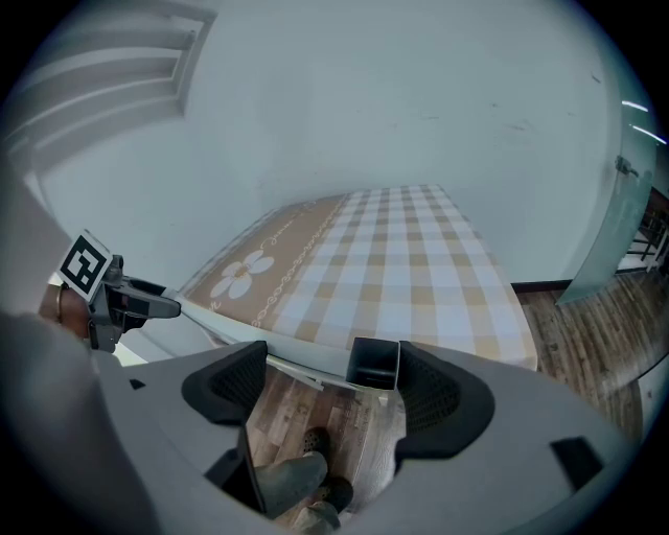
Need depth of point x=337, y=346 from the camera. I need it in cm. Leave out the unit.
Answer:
17
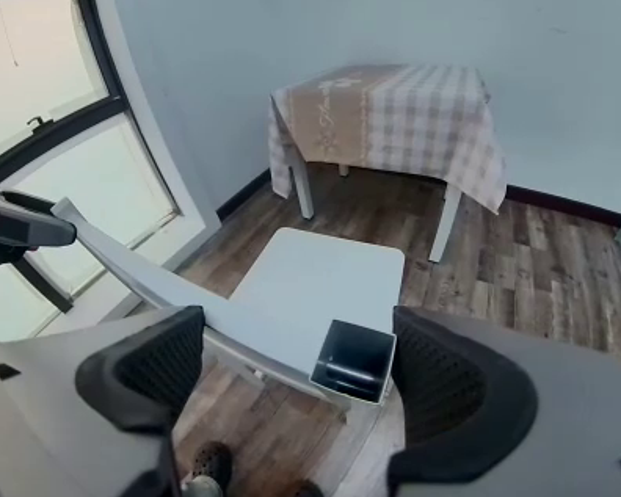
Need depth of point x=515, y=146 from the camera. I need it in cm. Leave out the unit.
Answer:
98
